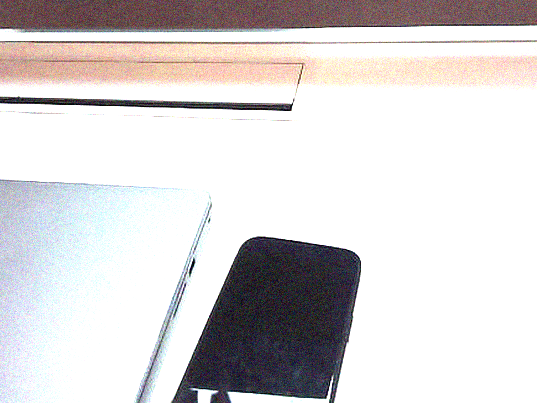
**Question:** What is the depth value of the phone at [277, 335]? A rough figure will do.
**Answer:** 32 cm

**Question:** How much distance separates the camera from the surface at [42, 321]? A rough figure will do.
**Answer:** 33 cm

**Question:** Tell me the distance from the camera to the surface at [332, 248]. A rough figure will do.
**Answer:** 37 cm

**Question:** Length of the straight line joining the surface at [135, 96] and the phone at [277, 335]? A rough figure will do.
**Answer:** 33 cm

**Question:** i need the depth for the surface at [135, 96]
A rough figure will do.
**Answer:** 56 cm

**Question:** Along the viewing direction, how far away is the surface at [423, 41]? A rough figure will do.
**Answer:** 61 cm

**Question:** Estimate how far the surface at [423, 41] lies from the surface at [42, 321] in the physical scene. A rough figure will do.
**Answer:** 48 cm

